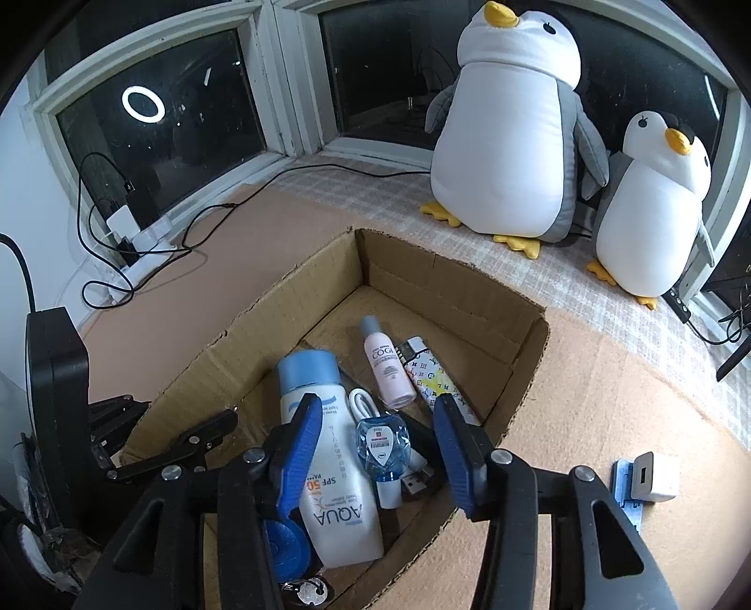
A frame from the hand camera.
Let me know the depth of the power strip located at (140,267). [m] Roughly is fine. 0.32
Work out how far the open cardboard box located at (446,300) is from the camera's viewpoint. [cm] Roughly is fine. 22
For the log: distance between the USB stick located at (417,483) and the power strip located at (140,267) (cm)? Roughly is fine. 45
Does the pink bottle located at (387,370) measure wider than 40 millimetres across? No
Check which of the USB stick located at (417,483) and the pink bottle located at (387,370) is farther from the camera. pink bottle
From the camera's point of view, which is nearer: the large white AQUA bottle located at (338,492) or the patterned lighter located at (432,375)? large white AQUA bottle
